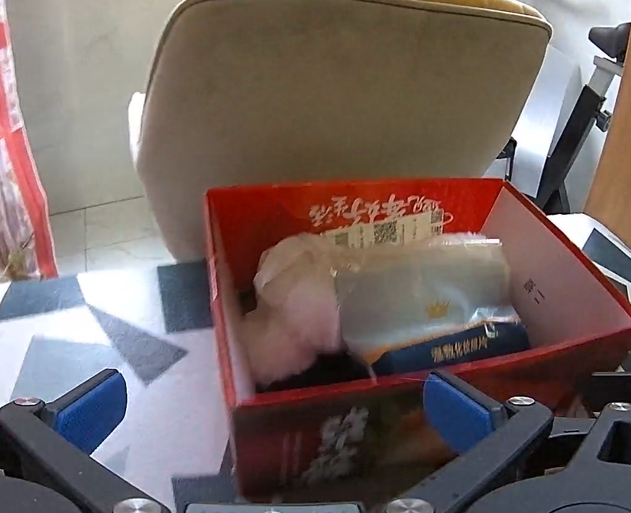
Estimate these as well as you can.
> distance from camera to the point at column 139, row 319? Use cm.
44 centimetres
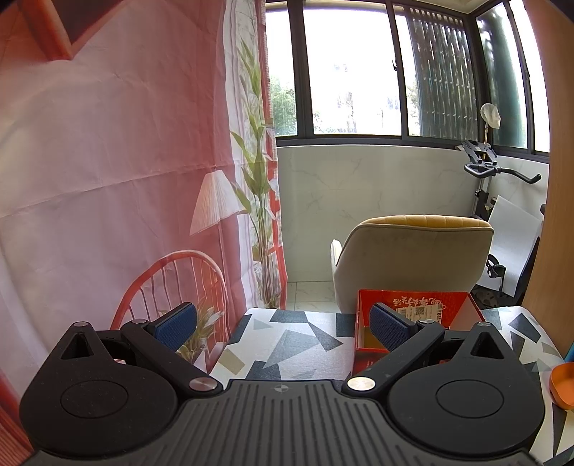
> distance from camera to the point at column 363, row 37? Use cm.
154 centimetres
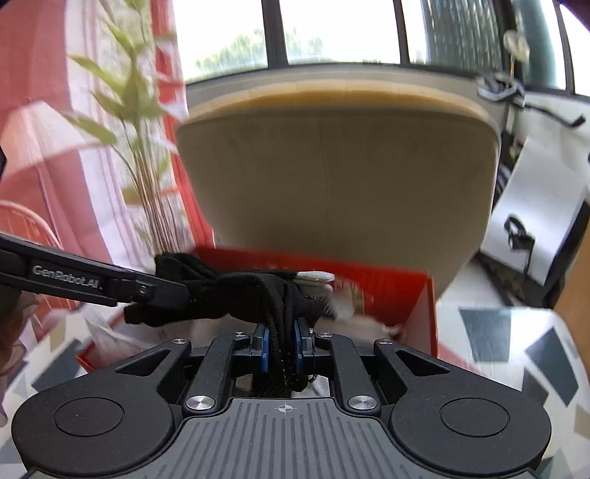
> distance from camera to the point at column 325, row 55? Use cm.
128 centimetres
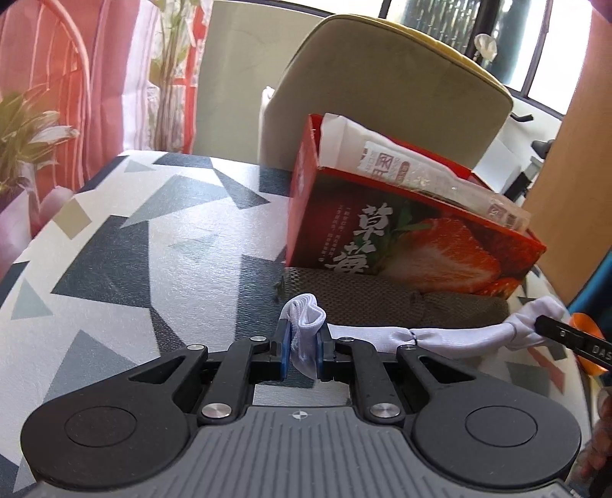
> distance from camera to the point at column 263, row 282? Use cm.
29 centimetres
